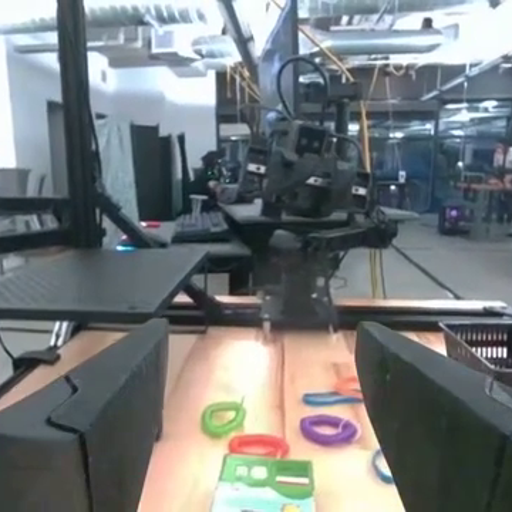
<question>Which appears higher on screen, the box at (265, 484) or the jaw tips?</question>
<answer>The jaw tips.</answer>
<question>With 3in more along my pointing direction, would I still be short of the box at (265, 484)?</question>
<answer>Yes.</answer>
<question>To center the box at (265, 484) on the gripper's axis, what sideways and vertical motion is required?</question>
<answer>0.7in right / 9.0in down.</answer>
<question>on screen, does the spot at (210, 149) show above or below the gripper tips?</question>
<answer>Above.</answer>
